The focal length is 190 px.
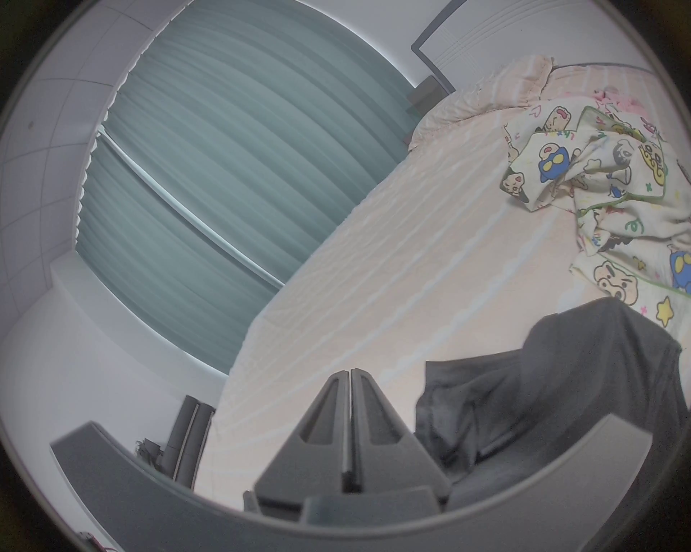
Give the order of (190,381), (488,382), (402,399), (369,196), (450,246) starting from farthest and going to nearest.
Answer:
1. (190,381)
2. (369,196)
3. (450,246)
4. (402,399)
5. (488,382)

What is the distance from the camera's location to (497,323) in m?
0.15

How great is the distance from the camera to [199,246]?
49.14 inches

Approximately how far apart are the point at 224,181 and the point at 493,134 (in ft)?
4.81

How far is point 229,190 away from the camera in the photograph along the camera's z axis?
3.642ft

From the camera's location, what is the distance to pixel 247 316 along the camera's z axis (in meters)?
1.59

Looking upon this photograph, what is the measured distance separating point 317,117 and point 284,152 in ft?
1.05

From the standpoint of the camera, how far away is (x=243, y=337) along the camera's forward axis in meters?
1.71

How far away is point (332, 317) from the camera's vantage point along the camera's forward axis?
423 millimetres

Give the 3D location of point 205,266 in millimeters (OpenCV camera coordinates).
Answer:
(-1157, -85, 1324)

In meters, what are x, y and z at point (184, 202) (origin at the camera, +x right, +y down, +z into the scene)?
(-1.217, -0.559, 1.079)

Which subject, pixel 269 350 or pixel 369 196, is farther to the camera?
pixel 369 196

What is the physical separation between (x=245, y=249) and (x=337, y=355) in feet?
4.23

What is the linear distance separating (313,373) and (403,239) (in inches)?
13.17

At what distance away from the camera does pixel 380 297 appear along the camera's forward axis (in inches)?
13.12

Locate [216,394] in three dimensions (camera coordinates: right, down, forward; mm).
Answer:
(-1506, 1374, 1686)

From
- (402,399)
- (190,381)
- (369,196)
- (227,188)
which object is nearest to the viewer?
(402,399)

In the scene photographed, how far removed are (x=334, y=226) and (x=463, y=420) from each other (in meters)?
1.32

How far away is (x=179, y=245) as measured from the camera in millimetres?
1212

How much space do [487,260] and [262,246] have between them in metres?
1.39

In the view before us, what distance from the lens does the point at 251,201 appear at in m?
1.17

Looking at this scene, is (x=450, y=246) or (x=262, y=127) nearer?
(x=450, y=246)

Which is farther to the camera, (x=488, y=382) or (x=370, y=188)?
(x=370, y=188)
